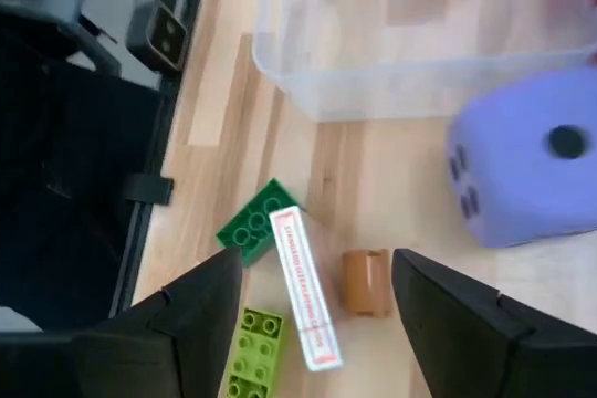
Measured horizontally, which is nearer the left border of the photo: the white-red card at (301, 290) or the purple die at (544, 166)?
the white-red card

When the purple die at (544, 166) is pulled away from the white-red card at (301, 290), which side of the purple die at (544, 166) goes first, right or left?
right

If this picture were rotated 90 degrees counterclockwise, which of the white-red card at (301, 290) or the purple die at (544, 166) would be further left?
the purple die

